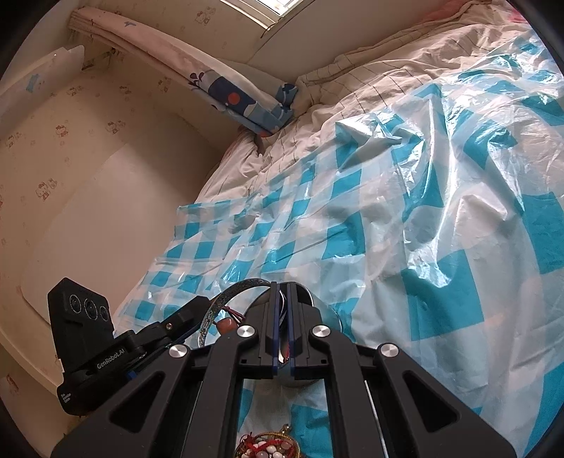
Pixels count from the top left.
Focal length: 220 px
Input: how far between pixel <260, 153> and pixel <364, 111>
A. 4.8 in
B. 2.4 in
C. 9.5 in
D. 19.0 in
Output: D
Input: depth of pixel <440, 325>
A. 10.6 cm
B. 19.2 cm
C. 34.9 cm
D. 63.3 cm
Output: A
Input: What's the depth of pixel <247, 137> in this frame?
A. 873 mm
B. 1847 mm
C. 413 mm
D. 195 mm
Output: A
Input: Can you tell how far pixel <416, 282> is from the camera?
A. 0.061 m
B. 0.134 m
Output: B
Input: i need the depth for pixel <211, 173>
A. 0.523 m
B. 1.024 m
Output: B
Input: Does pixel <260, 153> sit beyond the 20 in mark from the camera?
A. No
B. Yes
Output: B
